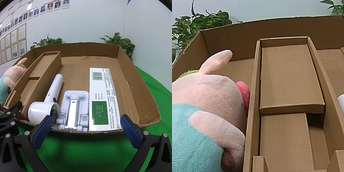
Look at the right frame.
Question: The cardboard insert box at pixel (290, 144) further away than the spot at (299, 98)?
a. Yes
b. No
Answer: b

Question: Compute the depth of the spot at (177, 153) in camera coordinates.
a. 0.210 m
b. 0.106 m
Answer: b

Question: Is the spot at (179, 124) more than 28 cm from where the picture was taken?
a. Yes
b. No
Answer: b

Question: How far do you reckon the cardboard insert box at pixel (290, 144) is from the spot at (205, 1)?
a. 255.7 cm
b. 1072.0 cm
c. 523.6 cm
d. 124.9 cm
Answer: d

